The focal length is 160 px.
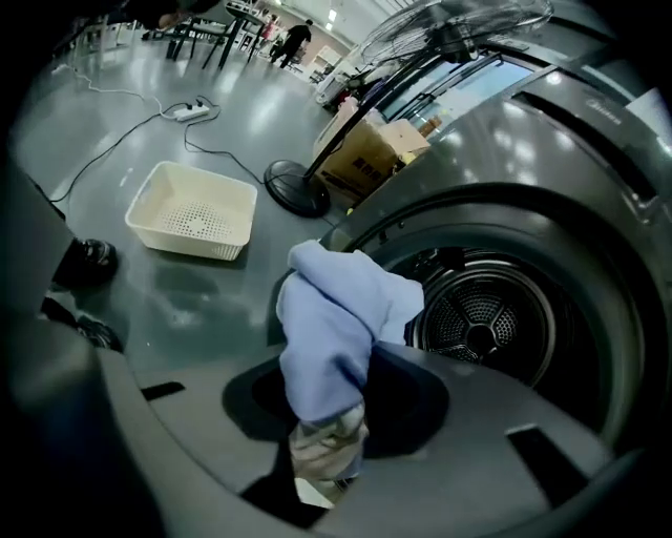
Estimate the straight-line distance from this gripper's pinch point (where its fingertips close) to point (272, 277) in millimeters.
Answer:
530

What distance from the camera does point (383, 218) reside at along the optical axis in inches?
8.15

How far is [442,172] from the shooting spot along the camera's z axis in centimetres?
14.5

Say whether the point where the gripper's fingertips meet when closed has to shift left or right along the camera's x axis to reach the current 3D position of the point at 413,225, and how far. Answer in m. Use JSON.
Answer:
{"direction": "right", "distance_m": 0.095}

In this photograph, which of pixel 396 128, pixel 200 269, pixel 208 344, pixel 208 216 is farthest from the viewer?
pixel 396 128

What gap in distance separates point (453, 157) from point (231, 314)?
2.046 feet

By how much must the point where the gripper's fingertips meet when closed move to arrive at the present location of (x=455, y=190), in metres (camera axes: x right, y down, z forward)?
(0.125, -0.125, 0.024)

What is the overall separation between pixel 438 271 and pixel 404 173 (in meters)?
0.43

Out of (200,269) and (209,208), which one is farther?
(209,208)

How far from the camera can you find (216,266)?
0.46m

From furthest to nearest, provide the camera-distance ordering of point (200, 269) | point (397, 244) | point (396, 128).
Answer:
point (396, 128), point (200, 269), point (397, 244)

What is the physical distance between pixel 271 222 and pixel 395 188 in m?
0.60

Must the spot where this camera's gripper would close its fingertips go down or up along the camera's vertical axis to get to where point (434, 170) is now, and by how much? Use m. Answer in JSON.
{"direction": "up", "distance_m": 0.160}

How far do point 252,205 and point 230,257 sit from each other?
19.0 centimetres

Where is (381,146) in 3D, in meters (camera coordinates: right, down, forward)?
(0.265, -0.697, 0.820)

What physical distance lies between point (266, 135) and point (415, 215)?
4.003 feet

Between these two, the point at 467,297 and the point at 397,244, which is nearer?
the point at 397,244

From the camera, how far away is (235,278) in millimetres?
486

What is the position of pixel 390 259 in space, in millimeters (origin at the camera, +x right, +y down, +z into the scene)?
(67, -3, 199)

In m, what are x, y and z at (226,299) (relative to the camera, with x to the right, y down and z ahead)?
(-0.358, 0.123, 0.440)

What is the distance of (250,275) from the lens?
0.52 metres

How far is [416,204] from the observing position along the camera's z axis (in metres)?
0.17

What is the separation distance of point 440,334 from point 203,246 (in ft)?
2.70

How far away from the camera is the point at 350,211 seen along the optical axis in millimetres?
1016

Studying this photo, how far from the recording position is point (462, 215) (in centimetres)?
12.6

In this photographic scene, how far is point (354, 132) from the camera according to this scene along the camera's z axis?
2.417 ft
